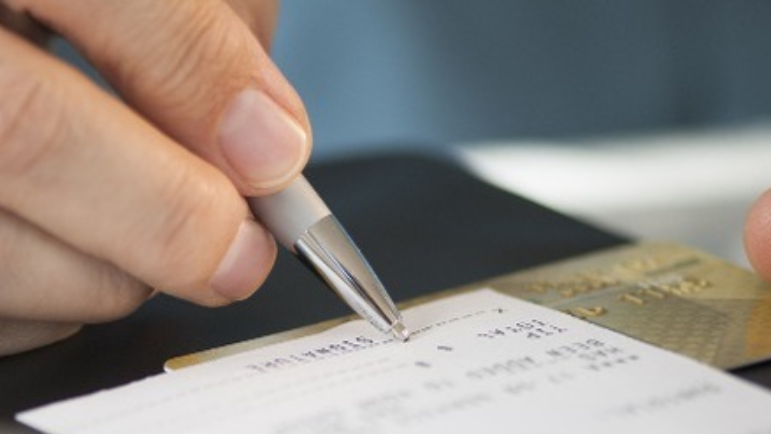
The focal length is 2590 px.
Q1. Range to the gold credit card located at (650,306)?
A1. 37.8 cm

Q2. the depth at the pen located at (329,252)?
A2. 38.1 cm

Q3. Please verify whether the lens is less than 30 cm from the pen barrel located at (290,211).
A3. no

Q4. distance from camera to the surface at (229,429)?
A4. 33.1 cm

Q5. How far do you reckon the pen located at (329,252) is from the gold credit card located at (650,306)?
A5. 4.8 cm

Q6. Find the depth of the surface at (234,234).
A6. 37.4 cm

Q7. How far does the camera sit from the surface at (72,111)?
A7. 35.8 cm

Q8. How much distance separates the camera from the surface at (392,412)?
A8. 33.4 cm

